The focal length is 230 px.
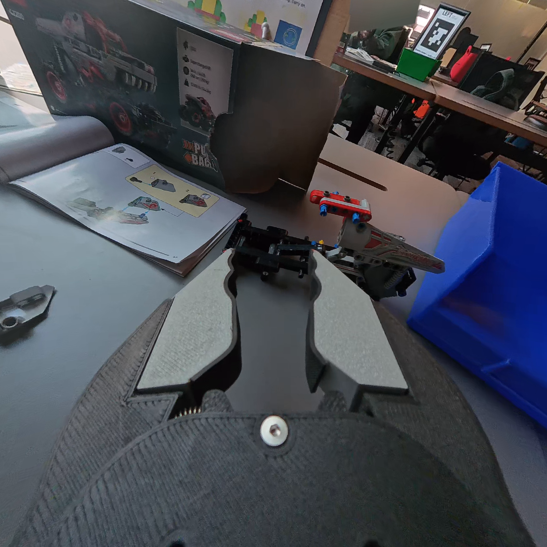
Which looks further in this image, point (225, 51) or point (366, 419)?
point (225, 51)

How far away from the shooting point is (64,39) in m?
0.235

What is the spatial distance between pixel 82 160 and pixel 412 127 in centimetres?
399.5

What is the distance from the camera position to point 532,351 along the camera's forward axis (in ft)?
0.814

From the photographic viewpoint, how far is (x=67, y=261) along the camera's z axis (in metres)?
0.188

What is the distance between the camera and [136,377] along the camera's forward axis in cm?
6.4

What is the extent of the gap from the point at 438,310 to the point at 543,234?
0.958 feet

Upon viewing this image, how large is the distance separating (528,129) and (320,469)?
6.189 feet

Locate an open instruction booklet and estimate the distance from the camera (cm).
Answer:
(127,204), 24.1 cm

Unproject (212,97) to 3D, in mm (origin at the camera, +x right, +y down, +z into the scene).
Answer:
(-61, -174, 226)

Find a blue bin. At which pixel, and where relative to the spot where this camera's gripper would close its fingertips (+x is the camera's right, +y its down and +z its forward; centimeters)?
[488,281], offset (29.1, 2.5, 15.7)

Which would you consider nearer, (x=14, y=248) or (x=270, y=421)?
(x=270, y=421)

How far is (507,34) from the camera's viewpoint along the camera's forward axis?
3880 mm

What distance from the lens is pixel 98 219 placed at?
0.721 feet

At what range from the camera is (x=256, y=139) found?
259 millimetres

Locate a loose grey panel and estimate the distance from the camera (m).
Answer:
[23,302], 0.158 m

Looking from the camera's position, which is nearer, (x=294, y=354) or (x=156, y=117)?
(x=294, y=354)

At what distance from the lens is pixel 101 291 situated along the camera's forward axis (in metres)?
0.179

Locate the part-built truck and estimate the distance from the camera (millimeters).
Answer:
(385, 251), 181 millimeters

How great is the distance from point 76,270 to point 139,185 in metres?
0.125

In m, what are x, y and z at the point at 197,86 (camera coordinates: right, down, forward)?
(-0.075, -0.183, 0.225)
